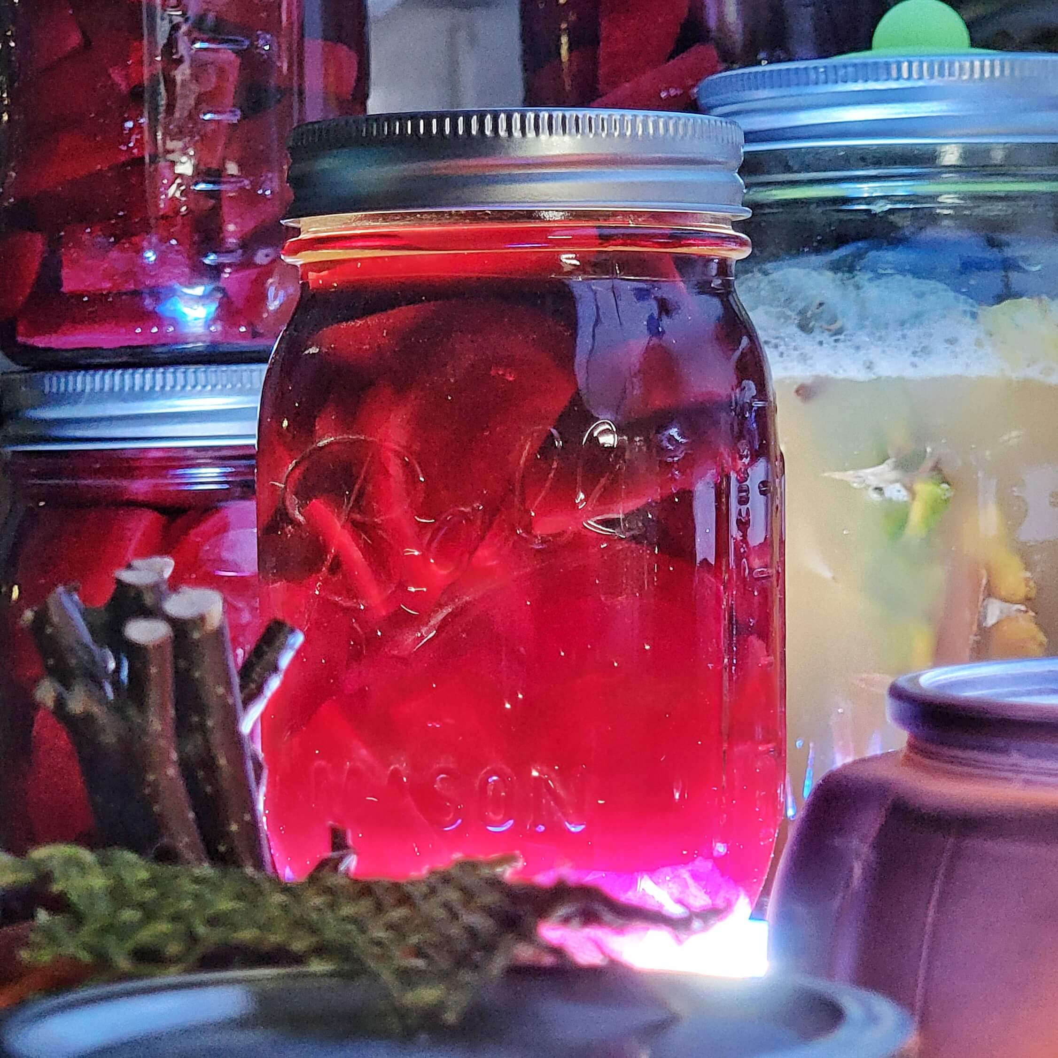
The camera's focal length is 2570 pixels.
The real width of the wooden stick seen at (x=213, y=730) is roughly 0.4 inches.
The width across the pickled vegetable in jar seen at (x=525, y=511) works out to 3.2 inches.
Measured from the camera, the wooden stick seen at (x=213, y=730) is 15.5 inches away.
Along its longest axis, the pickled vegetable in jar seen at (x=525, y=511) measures 5.1 inches.
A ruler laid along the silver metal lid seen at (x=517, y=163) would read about 2.7 inches.
